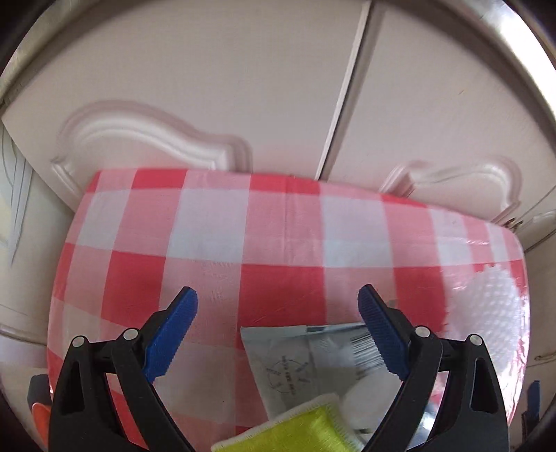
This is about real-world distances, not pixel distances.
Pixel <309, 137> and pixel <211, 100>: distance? It's about 7.6 cm.
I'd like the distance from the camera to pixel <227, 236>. 14.5 cm, roughly.
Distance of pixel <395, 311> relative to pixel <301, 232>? 8.6 cm or so.
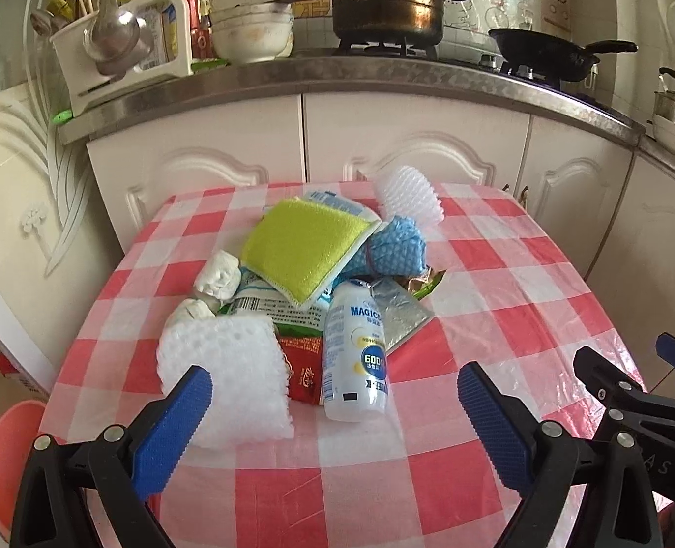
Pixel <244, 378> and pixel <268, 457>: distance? It's about 6.2 cm.
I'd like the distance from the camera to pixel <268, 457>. 16.6 cm, roughly.
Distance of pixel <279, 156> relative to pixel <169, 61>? 25.1 cm or so.
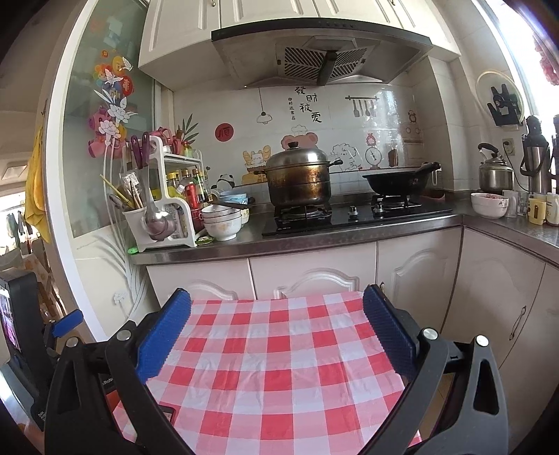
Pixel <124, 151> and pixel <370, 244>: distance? It's about 88.7 cm.
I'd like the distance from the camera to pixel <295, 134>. 104.9 cm, roughly.
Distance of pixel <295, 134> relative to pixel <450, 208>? 83.1 cm or so.
